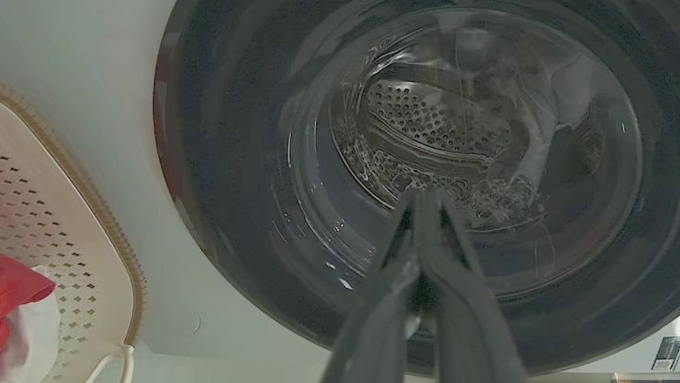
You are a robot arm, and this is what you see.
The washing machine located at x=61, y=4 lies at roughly 38 cm from the camera.
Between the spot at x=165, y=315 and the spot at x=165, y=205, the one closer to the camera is the spot at x=165, y=205.
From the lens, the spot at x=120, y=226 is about 52 cm away.
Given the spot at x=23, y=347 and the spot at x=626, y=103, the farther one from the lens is the spot at x=23, y=347.
